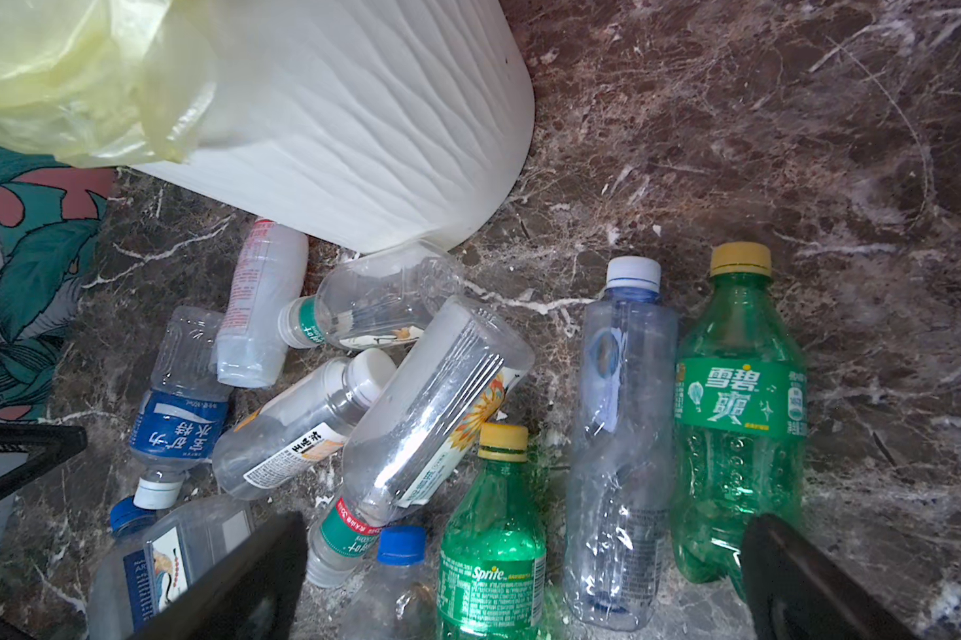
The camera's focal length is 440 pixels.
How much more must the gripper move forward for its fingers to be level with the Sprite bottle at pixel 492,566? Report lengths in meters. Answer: Around 0.086m
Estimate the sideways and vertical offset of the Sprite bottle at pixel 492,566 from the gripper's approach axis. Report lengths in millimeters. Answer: 16mm to the left, 144mm down
